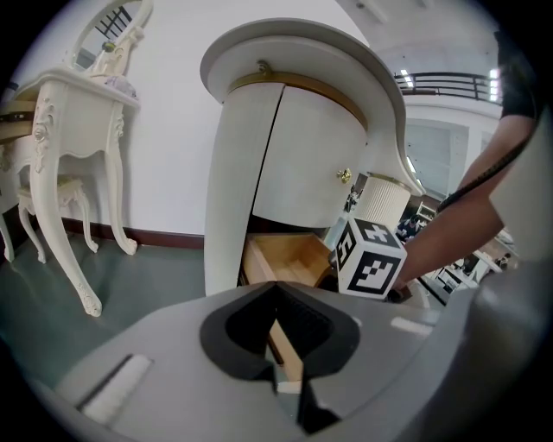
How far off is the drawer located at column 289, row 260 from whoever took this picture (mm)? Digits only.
404
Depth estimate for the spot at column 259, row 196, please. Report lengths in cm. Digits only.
21.4
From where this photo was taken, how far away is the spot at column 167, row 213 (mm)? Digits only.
586
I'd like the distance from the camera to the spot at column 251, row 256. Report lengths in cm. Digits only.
25.2
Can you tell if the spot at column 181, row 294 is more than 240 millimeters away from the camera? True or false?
True.
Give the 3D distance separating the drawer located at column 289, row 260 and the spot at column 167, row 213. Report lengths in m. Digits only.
0.679
